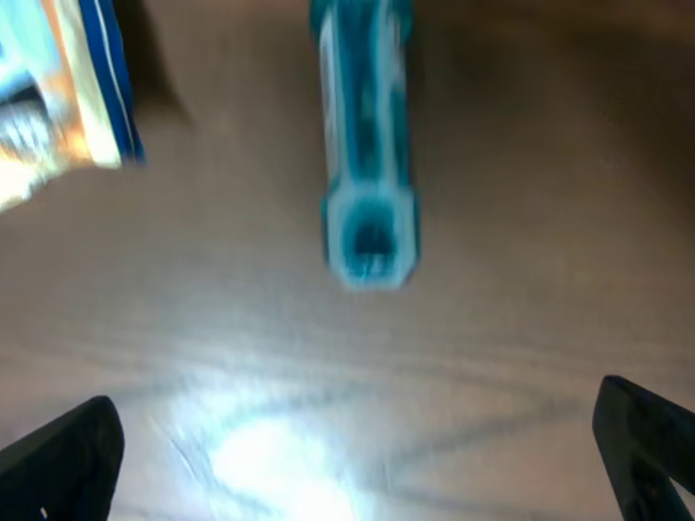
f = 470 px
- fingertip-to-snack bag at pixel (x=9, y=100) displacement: 5.0 in to the left / 2.1 in up / 4.3 in forward.
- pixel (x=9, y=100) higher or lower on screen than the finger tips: Higher.
